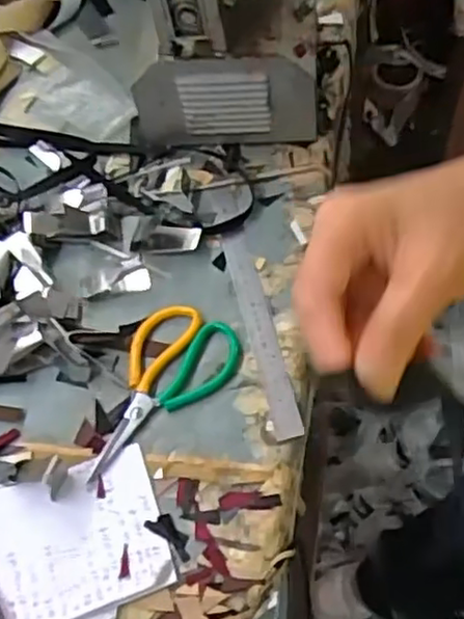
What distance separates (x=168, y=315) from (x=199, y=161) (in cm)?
22.3

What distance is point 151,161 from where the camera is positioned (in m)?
0.841

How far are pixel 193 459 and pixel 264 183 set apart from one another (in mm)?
342

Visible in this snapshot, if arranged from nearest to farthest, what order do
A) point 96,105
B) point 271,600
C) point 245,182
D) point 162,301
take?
point 271,600 < point 162,301 < point 245,182 < point 96,105

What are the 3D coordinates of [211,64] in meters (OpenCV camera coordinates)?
(-0.019, -0.257, 0.749)

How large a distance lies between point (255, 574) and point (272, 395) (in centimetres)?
16.6

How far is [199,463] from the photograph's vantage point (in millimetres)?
632

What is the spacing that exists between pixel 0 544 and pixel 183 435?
0.181 meters

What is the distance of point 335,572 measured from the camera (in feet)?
3.918

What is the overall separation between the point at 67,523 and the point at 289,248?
357 millimetres

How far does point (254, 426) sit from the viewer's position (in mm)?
648

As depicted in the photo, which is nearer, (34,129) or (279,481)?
(279,481)

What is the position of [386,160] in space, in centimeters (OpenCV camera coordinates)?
(42.4, -40.2, 187.4)

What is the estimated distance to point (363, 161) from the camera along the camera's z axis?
1.846 m

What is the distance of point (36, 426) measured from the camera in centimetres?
68.9

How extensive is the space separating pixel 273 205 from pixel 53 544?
42.2 cm

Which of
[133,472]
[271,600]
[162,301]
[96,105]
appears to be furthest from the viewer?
[96,105]

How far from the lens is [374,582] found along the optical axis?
117.8 centimetres

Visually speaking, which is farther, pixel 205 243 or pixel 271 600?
pixel 205 243

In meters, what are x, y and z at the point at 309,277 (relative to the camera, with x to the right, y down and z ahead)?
(0.030, -0.011, 0.258)

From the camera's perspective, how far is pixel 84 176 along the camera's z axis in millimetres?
814

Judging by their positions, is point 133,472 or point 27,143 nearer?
point 133,472

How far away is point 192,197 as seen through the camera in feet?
2.626
